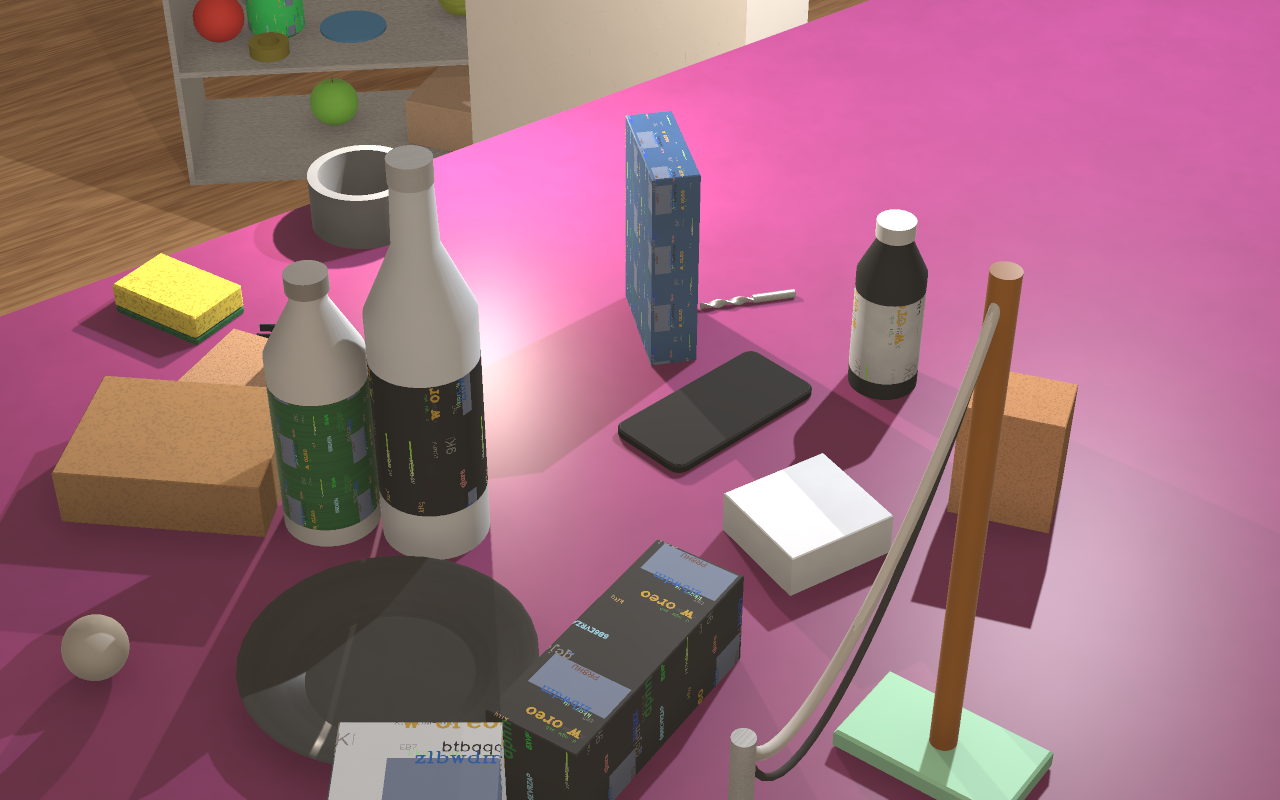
Which object has the greater depth, the bottle seen at (425, 377) or the sponge seen at (178, 298)? The sponge.
Which of these is closer to the viewer: the spot at pixel (349, 744) or the box seen at (662, 236)? The spot at pixel (349, 744).
the depth at the spot at pixel (17, 105)? Round it. Approximately 3.2 metres.
Does the gap between the lens and the spot at pixel (733, 533) exceed 0.9 metres? Reply YES or NO. YES.
Which sits closer to the camera, the spot at pixel (497, 369) or the spot at pixel (1000, 785), in this frame? The spot at pixel (1000, 785).
Find which of the spot at pixel (1249, 602) and the spot at pixel (874, 11) lies farther from the camera. The spot at pixel (874, 11).
dist the bottle seen at (425, 377) to the sponge seen at (178, 298)? Round it. Approximately 0.4 metres.
